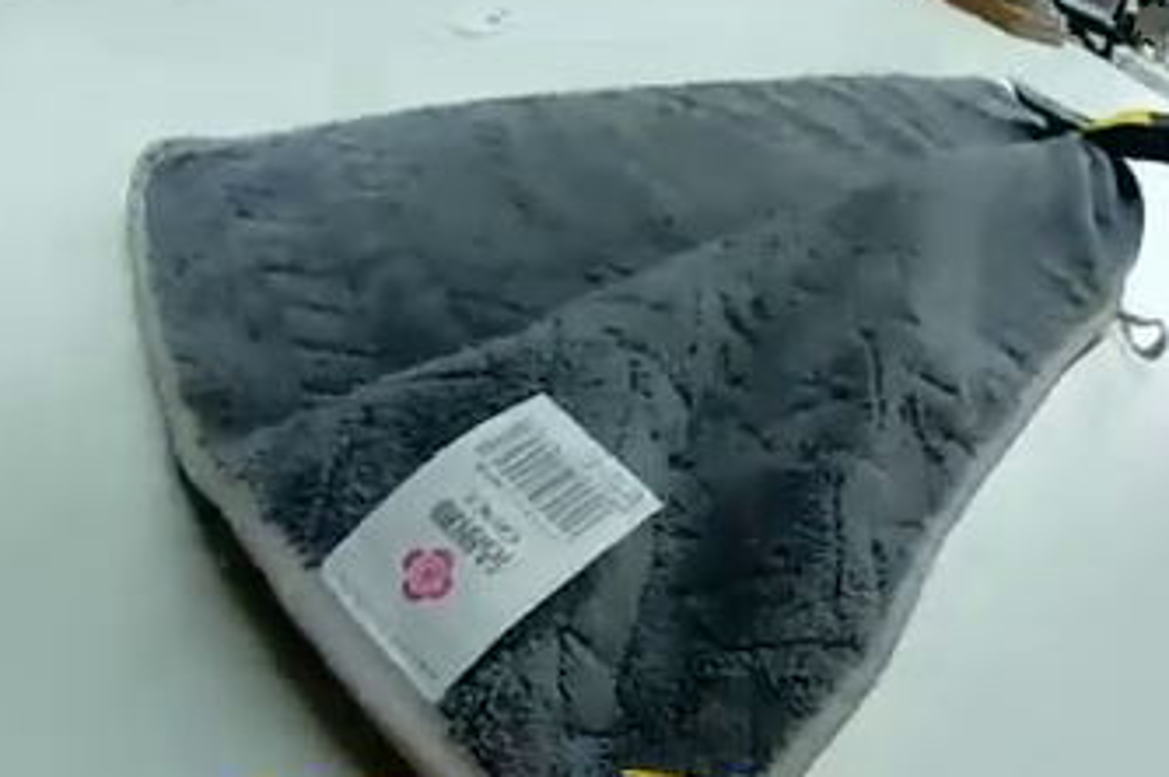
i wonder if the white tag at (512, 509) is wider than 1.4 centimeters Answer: Yes
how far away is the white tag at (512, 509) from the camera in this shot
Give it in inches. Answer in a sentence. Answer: Looking through the camera, the white tag at (512, 509) is about 4.8 inches away.
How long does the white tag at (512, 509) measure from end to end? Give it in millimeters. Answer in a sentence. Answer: The true length of the white tag at (512, 509), not its pixel size, is 52 millimeters.
